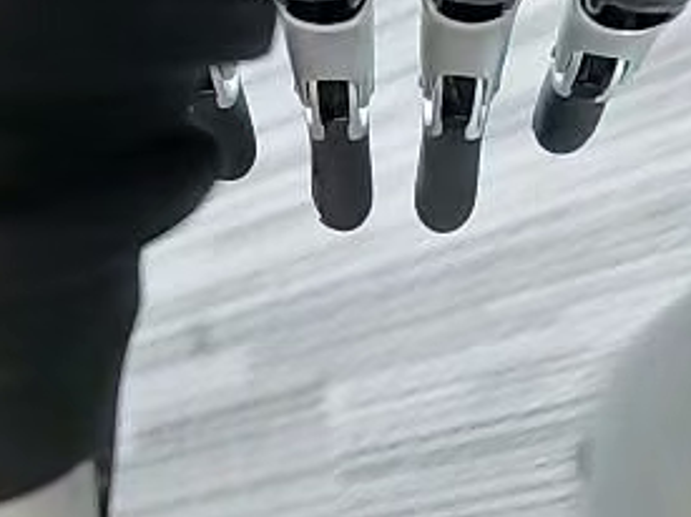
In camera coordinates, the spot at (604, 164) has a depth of 0.569 m.
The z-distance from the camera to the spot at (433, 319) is 0.614 m.
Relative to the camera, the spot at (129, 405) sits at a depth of 0.745 m.
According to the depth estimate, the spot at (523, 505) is 0.559 m from the camera.
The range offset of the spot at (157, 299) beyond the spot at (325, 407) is 0.103 m.
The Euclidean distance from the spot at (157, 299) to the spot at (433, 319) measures 0.288 m.
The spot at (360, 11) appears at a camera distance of 0.116 m.
